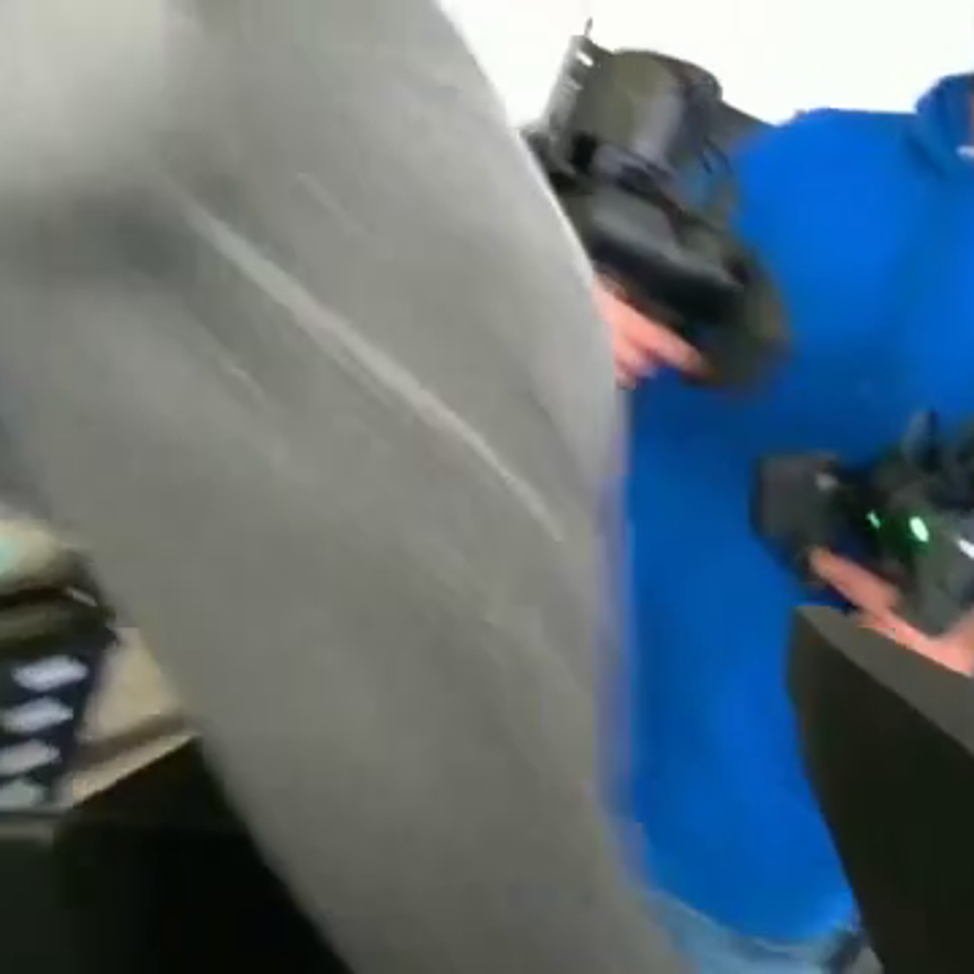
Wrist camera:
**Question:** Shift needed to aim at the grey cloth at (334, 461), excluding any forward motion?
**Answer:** 0.026m left, 0.035m up

